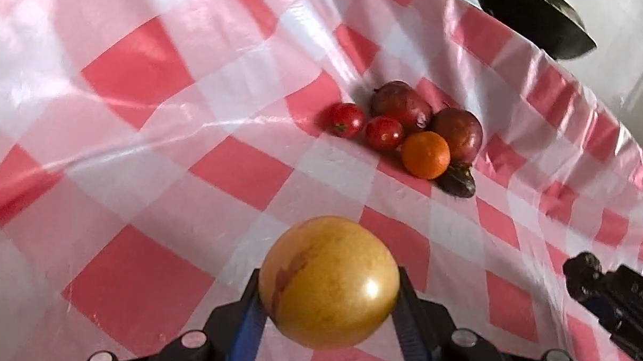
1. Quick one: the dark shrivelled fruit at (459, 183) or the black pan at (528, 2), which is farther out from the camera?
My answer is the black pan.
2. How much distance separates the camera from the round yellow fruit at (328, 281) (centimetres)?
The depth is 9.2cm.
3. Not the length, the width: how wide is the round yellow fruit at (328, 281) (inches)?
Just about 1.8in.
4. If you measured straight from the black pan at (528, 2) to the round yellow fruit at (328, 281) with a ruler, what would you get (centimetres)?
Roughly 60.5cm.
